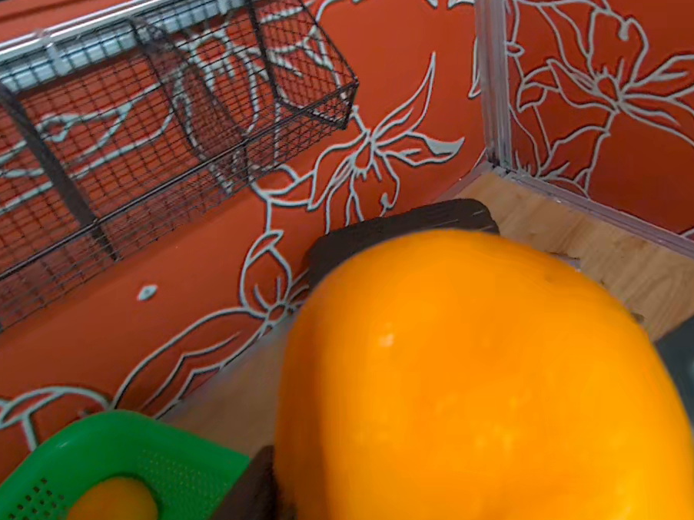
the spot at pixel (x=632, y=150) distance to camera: 0.684 m.
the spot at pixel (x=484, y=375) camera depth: 0.061 m.
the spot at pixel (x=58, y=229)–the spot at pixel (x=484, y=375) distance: 0.545 m.
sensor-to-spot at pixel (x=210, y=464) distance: 0.493 m.
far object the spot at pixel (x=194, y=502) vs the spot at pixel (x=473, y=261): The spot at pixel (x=194, y=502).
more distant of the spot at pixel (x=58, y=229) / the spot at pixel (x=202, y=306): The spot at pixel (x=202, y=306).
